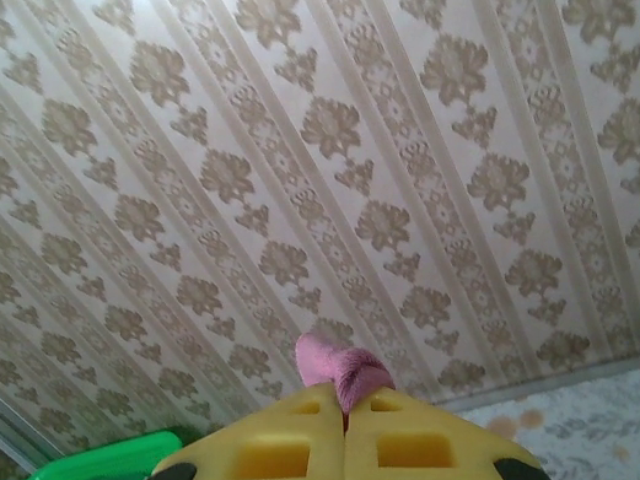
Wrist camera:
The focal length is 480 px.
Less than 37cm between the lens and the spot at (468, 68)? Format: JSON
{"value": false}
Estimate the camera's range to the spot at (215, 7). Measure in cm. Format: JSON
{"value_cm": 47.0}
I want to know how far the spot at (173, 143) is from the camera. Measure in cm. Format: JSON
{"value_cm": 55.7}
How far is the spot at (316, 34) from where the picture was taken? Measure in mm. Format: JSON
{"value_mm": 470}
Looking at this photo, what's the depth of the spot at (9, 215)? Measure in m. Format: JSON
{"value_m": 0.651}
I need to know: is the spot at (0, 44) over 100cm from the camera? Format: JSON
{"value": false}
